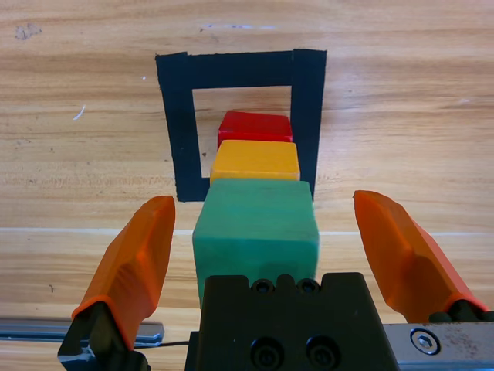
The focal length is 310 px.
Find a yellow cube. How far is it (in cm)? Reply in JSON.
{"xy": [241, 158], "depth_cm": 14.6}
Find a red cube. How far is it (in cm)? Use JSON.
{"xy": [239, 125], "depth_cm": 17.6}
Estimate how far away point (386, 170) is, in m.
0.210
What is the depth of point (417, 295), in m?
0.099
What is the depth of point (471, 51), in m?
0.172
